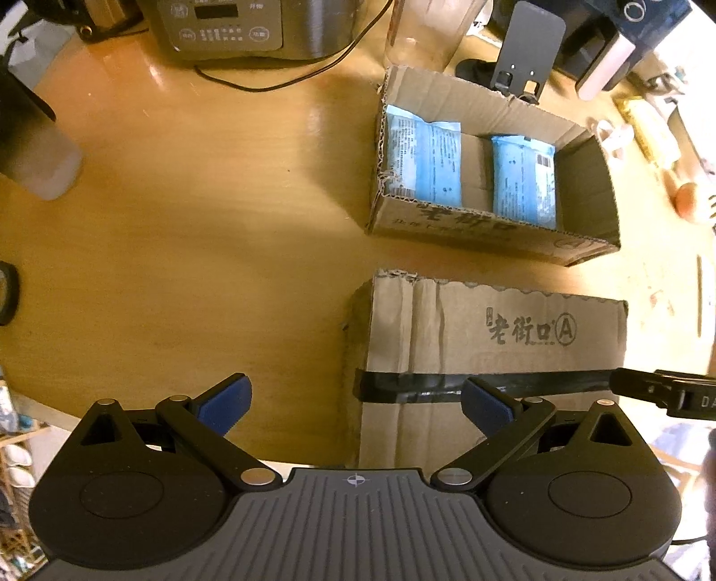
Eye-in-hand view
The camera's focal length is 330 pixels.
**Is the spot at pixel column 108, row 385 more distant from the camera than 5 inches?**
yes

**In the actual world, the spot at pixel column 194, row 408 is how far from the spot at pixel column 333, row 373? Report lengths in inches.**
Looks like 7.2 inches.

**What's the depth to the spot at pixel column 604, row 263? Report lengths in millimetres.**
About 331 millimetres.

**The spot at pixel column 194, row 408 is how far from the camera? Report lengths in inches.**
Close to 3.5 inches.

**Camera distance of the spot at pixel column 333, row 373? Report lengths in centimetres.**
Maybe 26.8 centimetres.

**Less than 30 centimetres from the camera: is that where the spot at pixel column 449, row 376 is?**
yes

